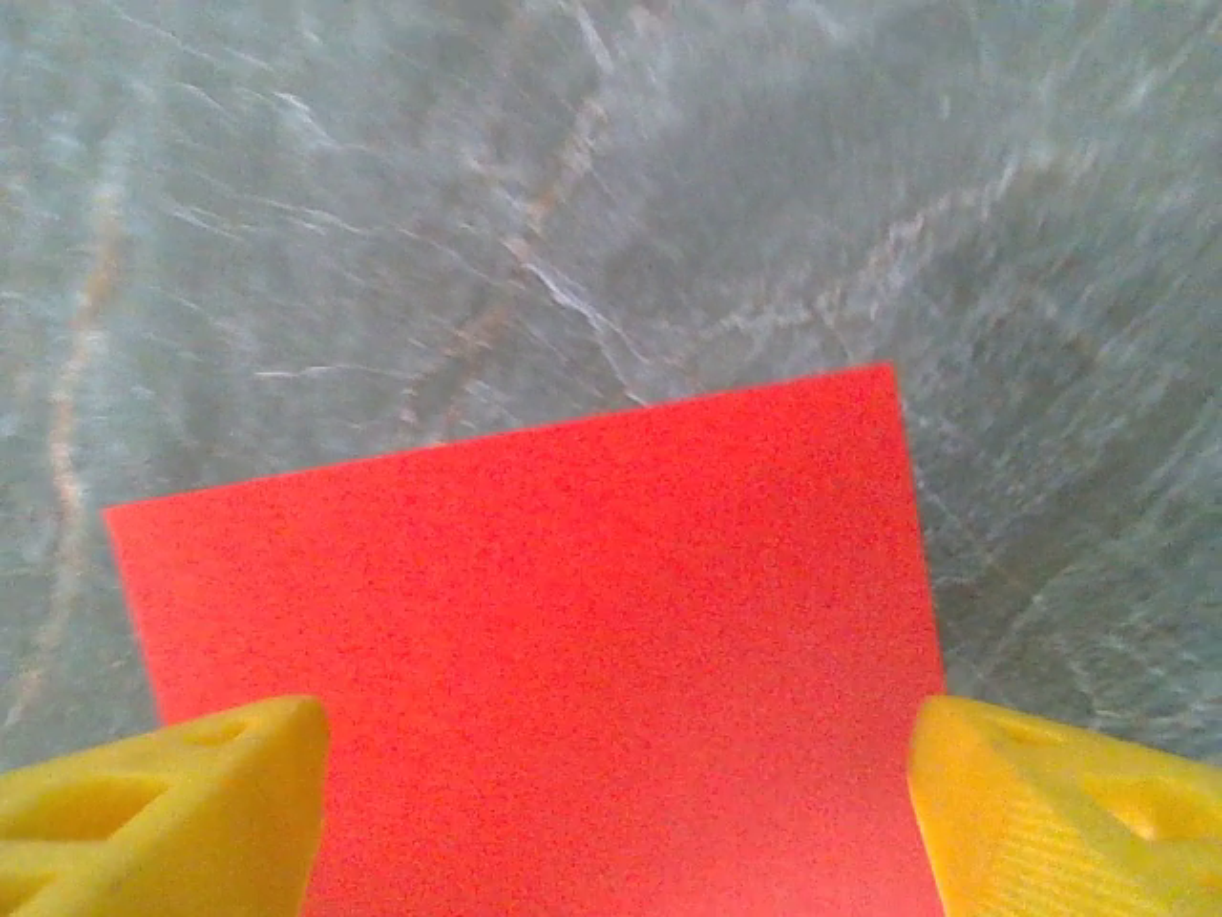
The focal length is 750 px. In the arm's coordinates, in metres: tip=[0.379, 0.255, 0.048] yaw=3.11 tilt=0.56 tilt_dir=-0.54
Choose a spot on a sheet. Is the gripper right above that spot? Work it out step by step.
Sheet: pixel (554, 631)
Going straight down, the gripper lands at: (710, 640)
Gap right in the picture ≈ -0.029 m
Gap up in the picture ≈ -0.004 m
Picture right, in the arm's axes = (cos(yaw), sin(yaw)) = (cos(3.11), sin(3.11)) = (-1.000, 0.032)
Picture up, in the arm's axes = (-sin(yaw), cos(yaw)) = (-0.032, -1.000)
Move = gap right × picture right + gap up × picture up = -0.029 × (-1.000, 0.032) + (-0.004) × (-0.032, -1.000) = (0.029, 0.003) m
Target = tip + move = (0.379, 0.255) + (0.029, 0.003) = (0.408, 0.258) m
Distance to move = √(0.029² + 0.003²) = 0.029 m
Lined up (within 0.02 m)? 0.029 ≥ 0.02, so no
